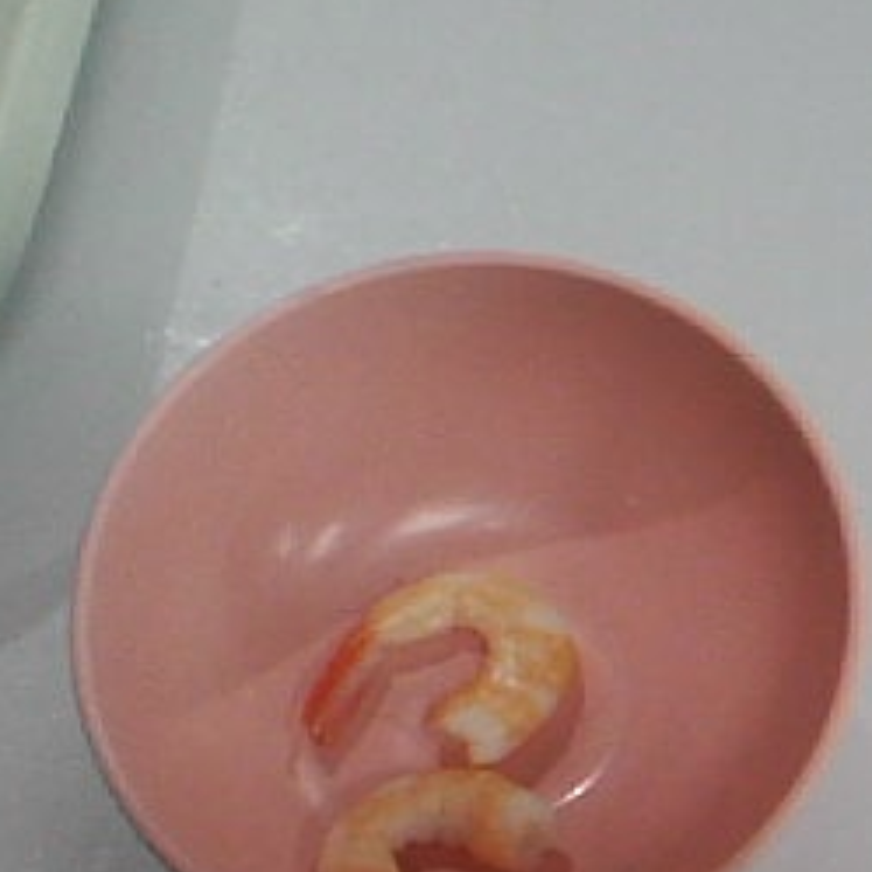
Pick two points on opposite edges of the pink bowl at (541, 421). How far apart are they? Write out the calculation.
Real size ≈ 13.3 cm
Edges: (75, 618), (859, 618)
Apparent size = 859 - 75 = 784 px
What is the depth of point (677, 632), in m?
0.338
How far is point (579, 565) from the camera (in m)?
0.349
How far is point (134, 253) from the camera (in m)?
0.398
